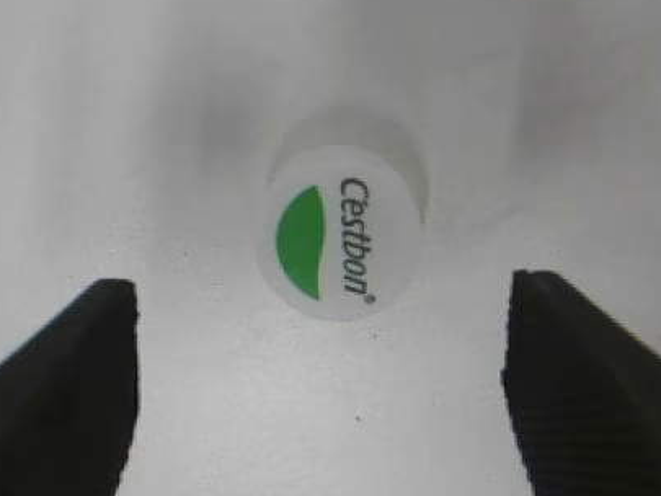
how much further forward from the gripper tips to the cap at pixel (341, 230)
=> Approximately 25 mm.
